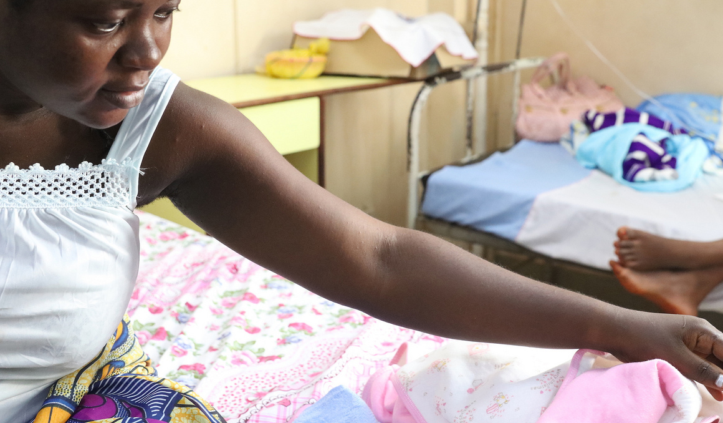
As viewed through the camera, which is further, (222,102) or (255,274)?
(255,274)

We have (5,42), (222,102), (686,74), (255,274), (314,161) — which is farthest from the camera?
(686,74)

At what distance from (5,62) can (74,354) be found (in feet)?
1.04

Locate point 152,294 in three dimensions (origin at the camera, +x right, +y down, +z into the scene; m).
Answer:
(-0.45, 0.18, 1.91)

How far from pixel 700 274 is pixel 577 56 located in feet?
6.98

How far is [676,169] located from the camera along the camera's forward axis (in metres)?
3.18

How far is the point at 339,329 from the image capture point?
5.68ft

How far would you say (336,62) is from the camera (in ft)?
11.6

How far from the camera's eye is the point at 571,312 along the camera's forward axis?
3.80 feet

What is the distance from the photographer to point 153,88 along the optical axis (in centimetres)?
103

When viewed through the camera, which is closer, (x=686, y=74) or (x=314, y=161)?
(x=314, y=161)

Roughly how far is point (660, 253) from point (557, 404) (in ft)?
5.30

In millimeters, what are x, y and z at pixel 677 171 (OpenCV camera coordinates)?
(1188, -153, 3167)

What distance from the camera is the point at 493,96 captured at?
15.4 feet

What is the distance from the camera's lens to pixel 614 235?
2.81m

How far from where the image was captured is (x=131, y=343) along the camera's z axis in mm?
1150

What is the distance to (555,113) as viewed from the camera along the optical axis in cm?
378

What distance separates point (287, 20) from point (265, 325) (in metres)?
2.21

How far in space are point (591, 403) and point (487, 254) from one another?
249 centimetres

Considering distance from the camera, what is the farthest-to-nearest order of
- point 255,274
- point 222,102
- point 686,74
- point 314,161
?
point 686,74
point 314,161
point 255,274
point 222,102

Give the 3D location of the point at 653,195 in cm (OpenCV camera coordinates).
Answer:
(106, -6, 305)

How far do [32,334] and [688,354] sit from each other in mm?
804

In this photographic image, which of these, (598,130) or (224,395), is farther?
(598,130)
